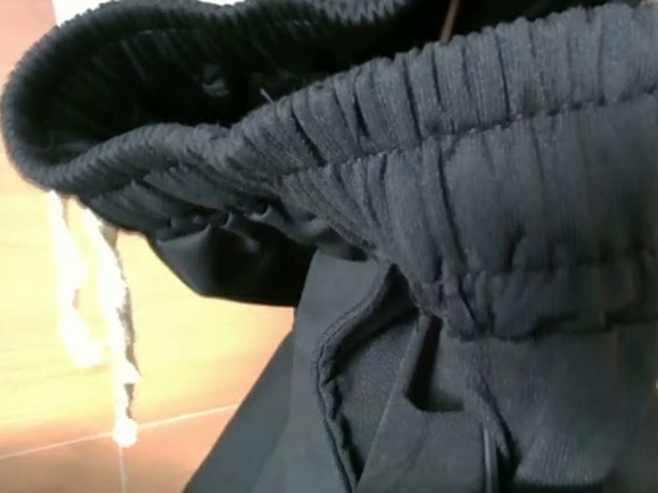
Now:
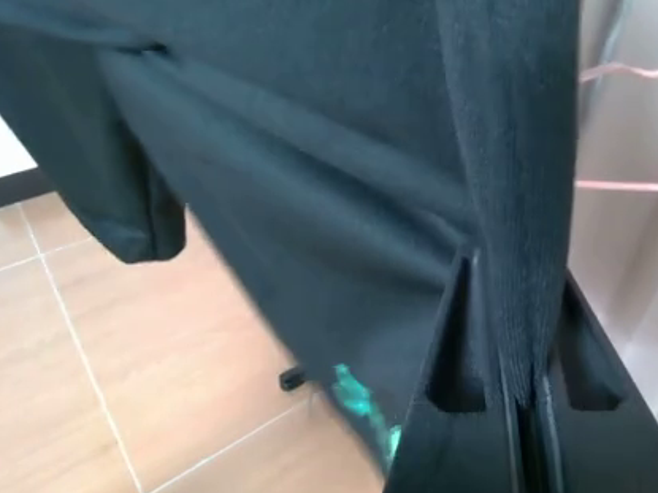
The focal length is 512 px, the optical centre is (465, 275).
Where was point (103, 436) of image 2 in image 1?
[100, 356]
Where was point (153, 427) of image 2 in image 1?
[148, 364]
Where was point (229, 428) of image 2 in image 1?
[218, 391]
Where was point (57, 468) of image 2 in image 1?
[47, 372]
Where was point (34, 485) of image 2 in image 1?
[19, 381]
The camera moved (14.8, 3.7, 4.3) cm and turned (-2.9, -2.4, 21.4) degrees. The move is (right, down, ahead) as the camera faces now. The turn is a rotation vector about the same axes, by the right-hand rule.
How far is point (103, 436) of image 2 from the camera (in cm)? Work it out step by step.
Match in image 1: (100, 356)
Lens distortion: small
Without the rotation = (100, 356) rotated by (2.9, 2.4, -21.4) degrees = (183, 447)
Disparity in x = 183 − 103 = 80 px
Pixels from centre = 183 − 465 = -282 px
Depth = (focal length × move right − pixels from centre × move ahead) ÷ disparity = (512 × 14.8 − (-282) × 4.3) ÷ 80 = (7577.6 − (-1212.6)) ÷ 80 = 8790.2 ÷ 80 = 109.9 cm
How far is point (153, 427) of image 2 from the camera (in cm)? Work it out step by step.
Match in image 1: (148, 364)
Lens distortion: small
Without the rotation = (148, 364) rotated by (2.9, 2.4, -21.4) degrees = (227, 438)
Disparity in x = 227 − 153 = 74 px
Pixels from centre = 227 − 465 = -238 px
Depth = (focal length × move right − pixels from centre × move ahead) ÷ disparity = (512 × 14.8 − (-238) × 4.3) ÷ 74 = (7577.6 − (-1023.4)) ÷ 74 = 8601 ÷ 74 = 116.2 cm
